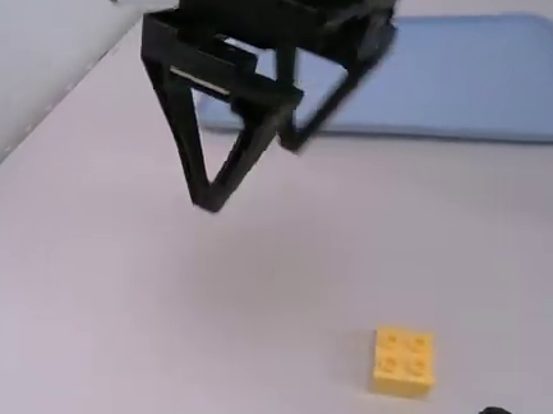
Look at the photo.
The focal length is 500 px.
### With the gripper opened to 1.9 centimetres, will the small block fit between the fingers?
no

